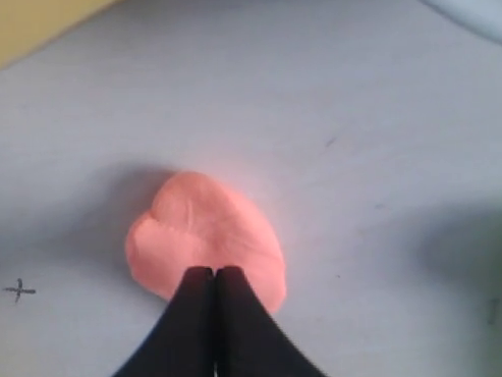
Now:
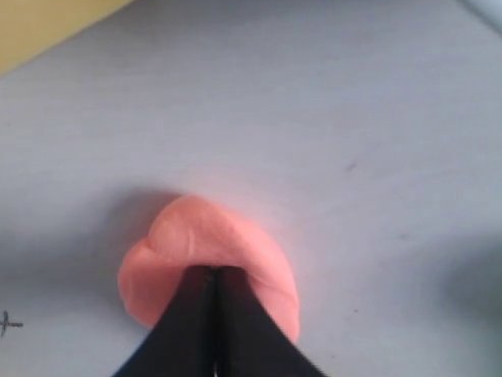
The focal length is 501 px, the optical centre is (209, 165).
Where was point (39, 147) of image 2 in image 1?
[51, 125]
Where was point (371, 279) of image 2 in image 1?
[350, 247]
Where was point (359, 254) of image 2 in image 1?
[340, 223]
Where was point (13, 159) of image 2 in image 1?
[28, 137]
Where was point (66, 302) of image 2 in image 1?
[74, 269]
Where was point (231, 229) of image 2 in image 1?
[222, 196]
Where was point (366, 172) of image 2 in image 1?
[343, 147]
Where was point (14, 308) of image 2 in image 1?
[27, 276]
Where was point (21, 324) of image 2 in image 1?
[34, 291]
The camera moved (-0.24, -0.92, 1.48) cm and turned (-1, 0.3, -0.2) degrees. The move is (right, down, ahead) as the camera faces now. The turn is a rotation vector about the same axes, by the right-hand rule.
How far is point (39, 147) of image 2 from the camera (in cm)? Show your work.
In image 1: (51, 125)
Lens distortion: small
With the camera's turn undone = (51, 125) rotated by (1, -0.3, 0.2) degrees = (48, 116)
Parallax in y = 116 - 147 = -31 px
Pixels from centre = 116 - 165 = -49 px
Depth = (focal length · move down - pixels from centre · move ahead) / parallax = (501 · (-0.92) - (-49) · 1.48) / (-31) = (-460.92 - (-72.52)) / (-31) = -388.4 / (-31) = 12.5 cm
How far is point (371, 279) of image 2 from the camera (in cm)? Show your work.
In image 1: (350, 247)
Lens distortion: small
With the camera's turn undone = (350, 247) rotated by (1, -0.3, 0.2) degrees = (347, 238)
Parallax in y = 238 - 279 = -41 px
Pixels from centre = 238 - 165 = 73 px
Depth = (focal length · move down - pixels from centre · move ahead) / parallax = (501 · (-0.92) - 73 · 1.48) / (-41) = (-460.92 - 108.04) / (-41) = -568.96 / (-41) = 13.9 cm
